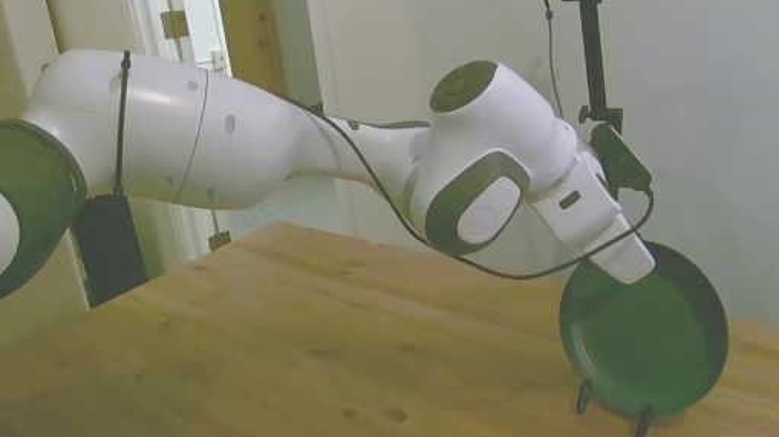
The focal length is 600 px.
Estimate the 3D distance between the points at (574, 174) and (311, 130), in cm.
25.4
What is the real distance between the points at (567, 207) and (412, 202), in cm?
14.7
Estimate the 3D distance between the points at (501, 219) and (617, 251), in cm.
11.9
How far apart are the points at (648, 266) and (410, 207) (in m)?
0.233
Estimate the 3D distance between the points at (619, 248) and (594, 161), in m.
0.085
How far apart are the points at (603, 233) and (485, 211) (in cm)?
12.2
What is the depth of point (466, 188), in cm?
52.4
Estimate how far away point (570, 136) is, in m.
0.575
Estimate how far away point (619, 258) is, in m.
0.564
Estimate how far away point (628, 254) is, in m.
0.562
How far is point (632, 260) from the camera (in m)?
0.565
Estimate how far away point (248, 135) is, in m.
0.431
